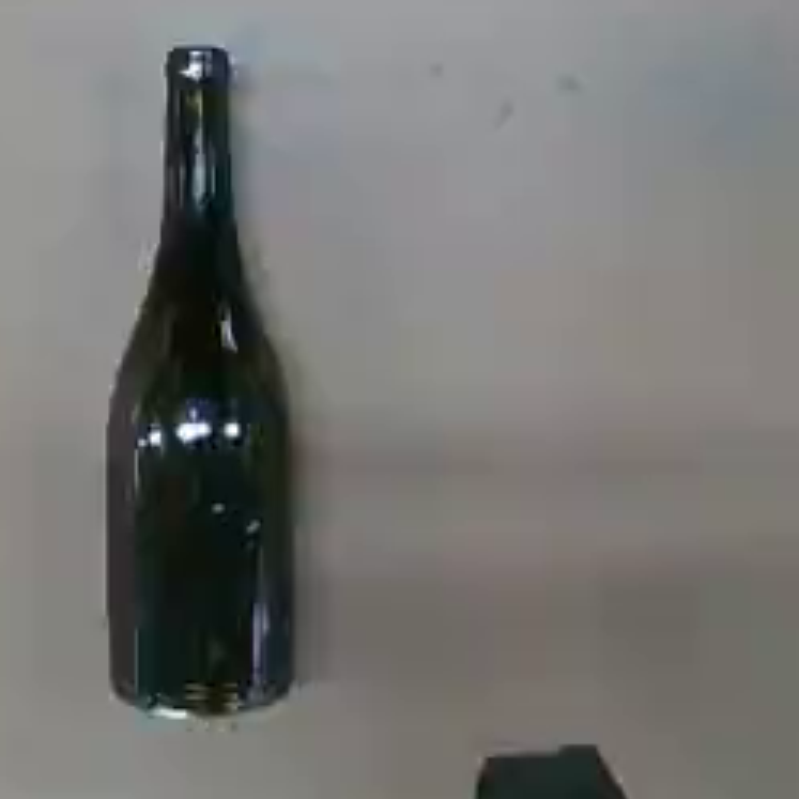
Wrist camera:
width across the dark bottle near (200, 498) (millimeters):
73
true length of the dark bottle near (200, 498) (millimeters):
293
